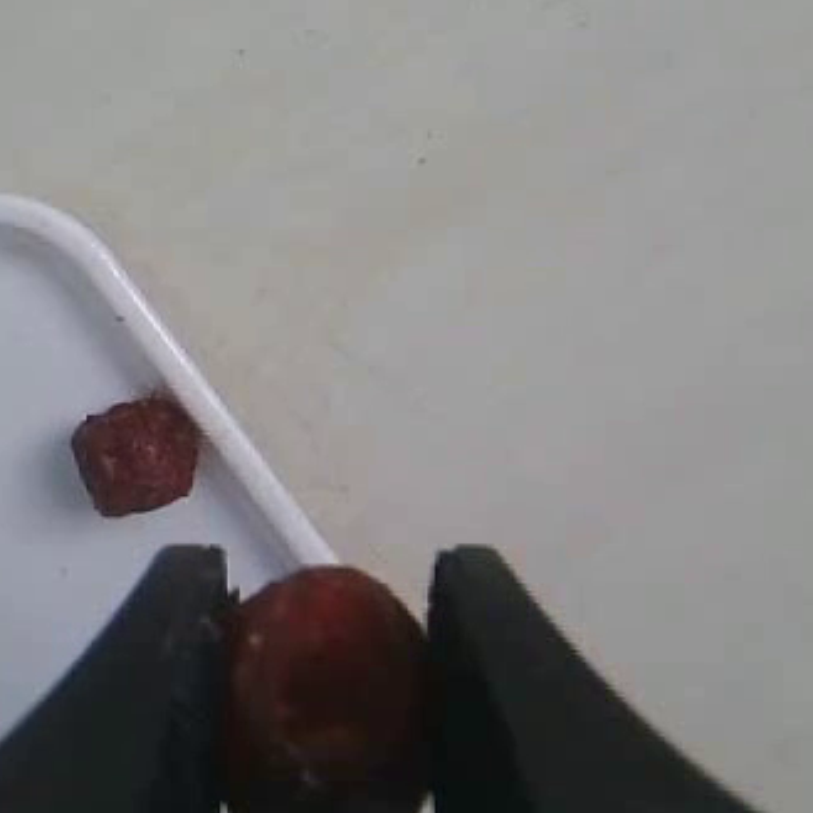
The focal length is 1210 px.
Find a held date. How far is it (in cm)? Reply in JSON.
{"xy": [322, 710], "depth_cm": 10.4}
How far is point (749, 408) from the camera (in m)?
0.252
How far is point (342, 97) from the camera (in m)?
0.249
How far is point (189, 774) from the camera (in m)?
0.093
